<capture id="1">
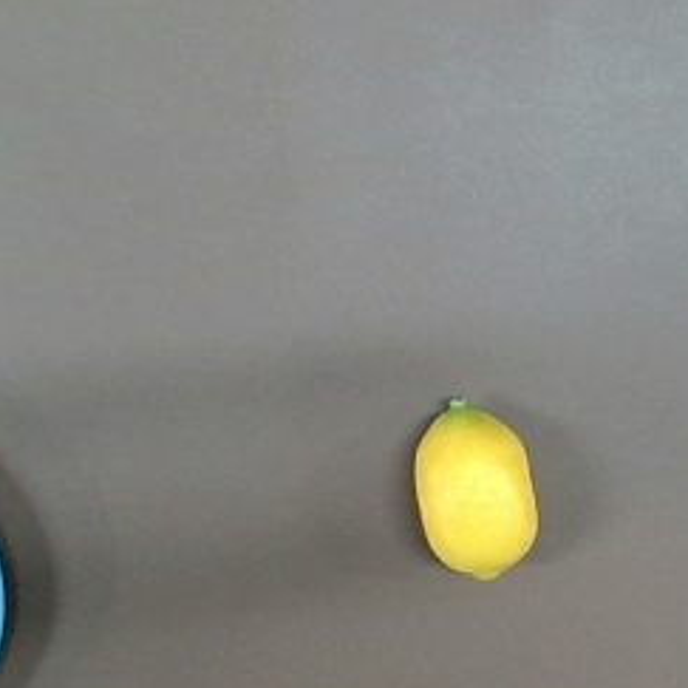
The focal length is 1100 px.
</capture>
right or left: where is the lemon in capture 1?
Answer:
right
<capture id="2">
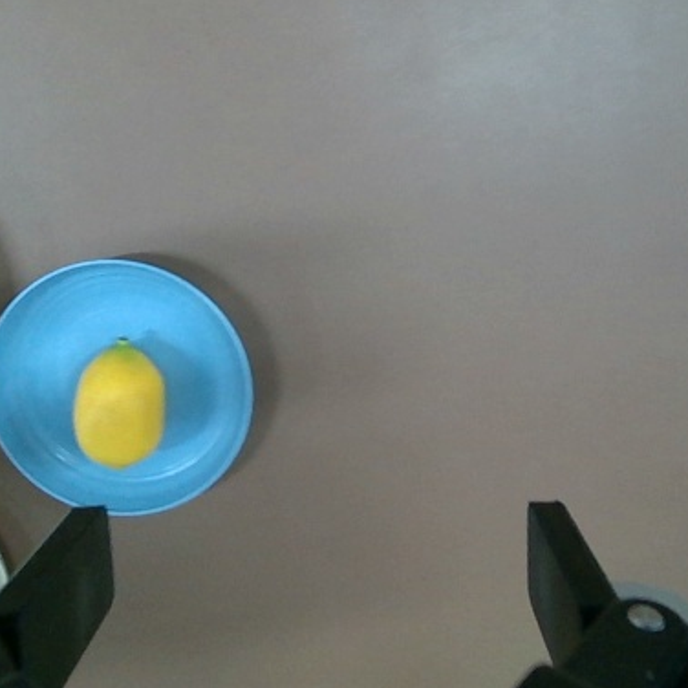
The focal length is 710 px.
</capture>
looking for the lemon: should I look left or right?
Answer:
left
